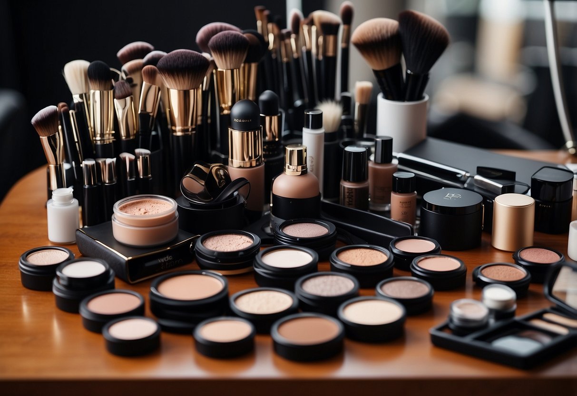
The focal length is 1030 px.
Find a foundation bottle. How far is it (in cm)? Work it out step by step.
Position in the image: (295, 189)
Opposite edges: (291, 219), (298, 144)
Apparent span = √((298 - 291)² + (219 - 144)²) = 75 px
Real span ≈ 6.4 cm
Distance = focal length × real span / apparent span = 1030 × 6.4 / 75 = 87.9 cm
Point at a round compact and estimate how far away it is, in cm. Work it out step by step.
Position in the image: (188, 299)
Opposite edges: (150, 308), (228, 289)
Apparent span = √((228 - 150)² + (308 - 289)²) = 80 px
Real span ≈ 5.9 cm
Distance = focal length × real span / apparent span = 1030 × 5.9 / 80 = 76.0 cm
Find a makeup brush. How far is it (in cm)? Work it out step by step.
Position in the image: (183, 103)
Opposite edges: (176, 187), (184, 49)
Apparent span = √((184 - 176)² + (187 - 49)²) = 138 px
Real span ≈ 12.1 cm
Distance = focal length × real span / apparent span = 1030 × 12.1 / 138 = 90.3 cm
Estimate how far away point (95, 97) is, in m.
0.889
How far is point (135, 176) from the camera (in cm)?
89.7
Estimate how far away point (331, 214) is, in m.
0.921
